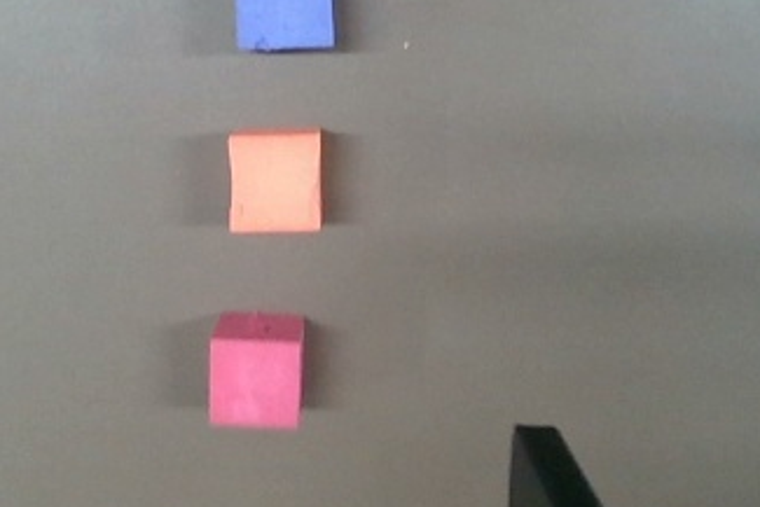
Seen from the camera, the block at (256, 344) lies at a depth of 23.5 in.
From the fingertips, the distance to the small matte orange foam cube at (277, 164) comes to 16.5 in.
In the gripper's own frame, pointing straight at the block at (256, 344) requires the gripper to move down.
